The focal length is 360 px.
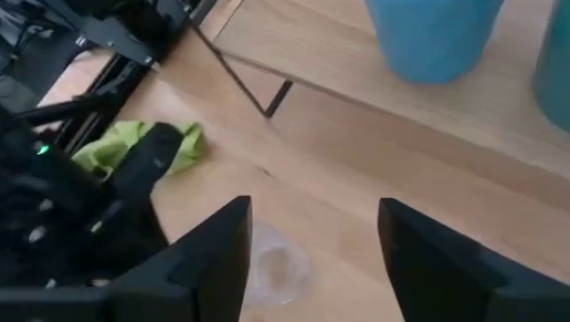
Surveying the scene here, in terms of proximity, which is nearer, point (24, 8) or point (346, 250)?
point (346, 250)

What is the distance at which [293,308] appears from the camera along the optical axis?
1.231 feet

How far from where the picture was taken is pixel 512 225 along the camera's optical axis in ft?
1.096

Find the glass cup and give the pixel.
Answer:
(273,269)

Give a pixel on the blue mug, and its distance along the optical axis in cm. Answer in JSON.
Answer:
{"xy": [436, 8], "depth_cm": 18.4}

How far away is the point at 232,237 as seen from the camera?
79 millimetres

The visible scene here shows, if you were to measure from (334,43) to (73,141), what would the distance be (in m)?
0.457

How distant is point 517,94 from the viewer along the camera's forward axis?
23.5 centimetres

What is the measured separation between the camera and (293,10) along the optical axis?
0.331 m

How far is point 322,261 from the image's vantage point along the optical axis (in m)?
0.382

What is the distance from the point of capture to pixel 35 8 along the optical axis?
80.65 inches

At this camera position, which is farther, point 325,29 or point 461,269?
point 325,29

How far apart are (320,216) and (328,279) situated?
0.067 meters

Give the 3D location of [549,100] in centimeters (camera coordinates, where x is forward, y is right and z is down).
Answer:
(21.0, 15.7, -3.6)

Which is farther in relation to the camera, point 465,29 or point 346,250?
point 346,250

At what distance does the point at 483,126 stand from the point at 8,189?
0.290 metres

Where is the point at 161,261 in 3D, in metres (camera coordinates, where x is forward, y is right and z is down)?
(0.066, -0.022, 0.018)

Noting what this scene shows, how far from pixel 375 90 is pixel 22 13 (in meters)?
2.549

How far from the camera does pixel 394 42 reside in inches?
9.06
